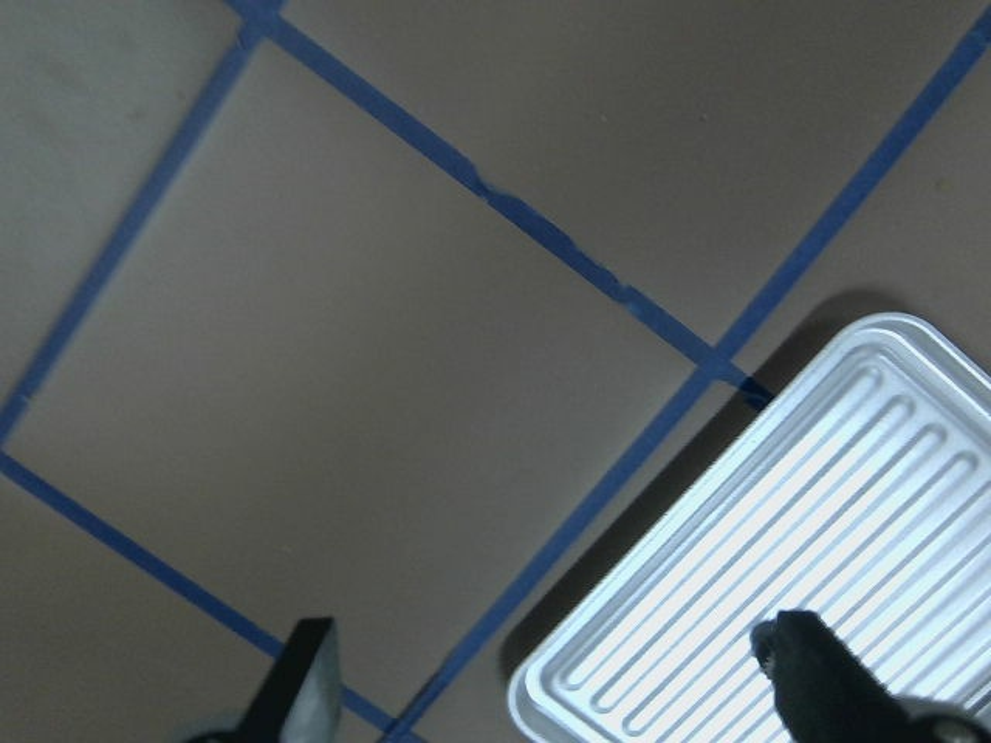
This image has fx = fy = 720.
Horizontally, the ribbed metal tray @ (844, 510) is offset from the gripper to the right.
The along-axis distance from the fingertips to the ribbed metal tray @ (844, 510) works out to 162 millimeters.
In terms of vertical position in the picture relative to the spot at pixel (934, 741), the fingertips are further up.
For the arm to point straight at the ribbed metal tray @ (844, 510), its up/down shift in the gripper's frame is 22 millimeters down.
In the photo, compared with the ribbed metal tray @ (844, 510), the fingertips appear lower.
